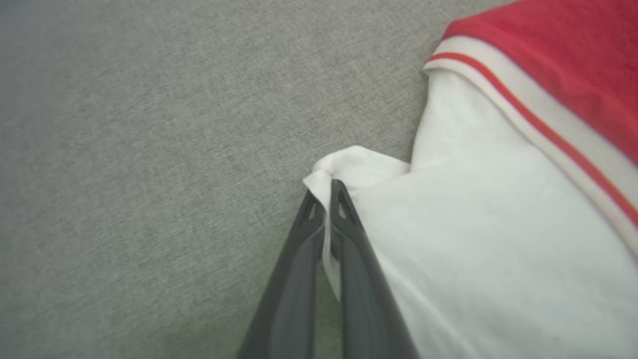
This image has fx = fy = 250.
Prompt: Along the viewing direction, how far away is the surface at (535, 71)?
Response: 0.100 meters.

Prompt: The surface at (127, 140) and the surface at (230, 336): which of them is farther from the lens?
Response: The surface at (127, 140).

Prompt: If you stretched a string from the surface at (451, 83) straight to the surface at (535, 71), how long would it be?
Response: 0.036 meters.

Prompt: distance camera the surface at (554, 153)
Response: 0.093 meters.

